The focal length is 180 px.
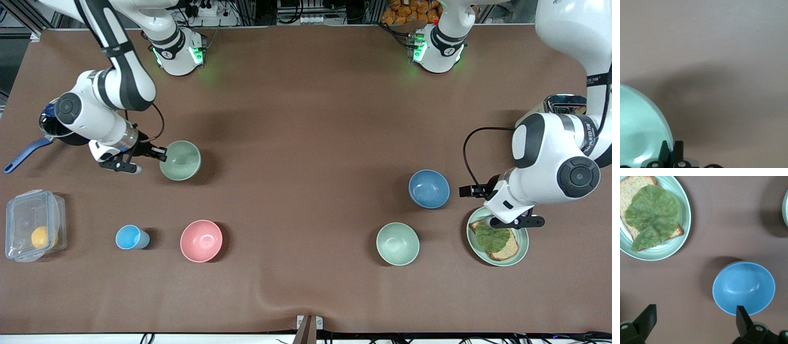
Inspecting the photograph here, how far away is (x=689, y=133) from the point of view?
26.7 cm

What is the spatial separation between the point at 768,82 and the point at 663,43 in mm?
152

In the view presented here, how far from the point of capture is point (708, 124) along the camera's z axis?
0.26m

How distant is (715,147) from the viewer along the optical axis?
0.27 m

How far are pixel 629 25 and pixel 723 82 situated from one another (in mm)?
152

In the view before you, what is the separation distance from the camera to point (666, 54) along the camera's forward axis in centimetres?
24.5

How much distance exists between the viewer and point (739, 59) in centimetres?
24.3

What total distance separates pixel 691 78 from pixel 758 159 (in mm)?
157

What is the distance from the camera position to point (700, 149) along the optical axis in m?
0.27

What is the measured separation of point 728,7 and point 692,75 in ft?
0.33

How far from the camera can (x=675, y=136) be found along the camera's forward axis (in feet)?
0.88

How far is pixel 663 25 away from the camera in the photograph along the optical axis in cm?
23.7

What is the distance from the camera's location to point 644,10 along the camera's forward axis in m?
0.23

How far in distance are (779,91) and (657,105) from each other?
0.17 m

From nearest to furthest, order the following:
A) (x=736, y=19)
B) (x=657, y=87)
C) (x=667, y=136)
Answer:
(x=667, y=136), (x=736, y=19), (x=657, y=87)

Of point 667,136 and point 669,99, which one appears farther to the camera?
point 669,99

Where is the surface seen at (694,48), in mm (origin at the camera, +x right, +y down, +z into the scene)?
(-13, -48, 242)

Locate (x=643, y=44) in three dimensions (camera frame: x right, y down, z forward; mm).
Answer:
(-86, -55, 243)

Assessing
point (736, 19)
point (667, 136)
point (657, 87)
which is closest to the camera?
point (667, 136)

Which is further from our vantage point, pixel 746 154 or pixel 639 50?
pixel 746 154

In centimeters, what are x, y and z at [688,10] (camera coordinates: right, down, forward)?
(-2.0, -9.7, 23.2)

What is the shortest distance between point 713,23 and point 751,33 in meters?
0.05

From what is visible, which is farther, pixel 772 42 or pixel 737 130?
pixel 737 130
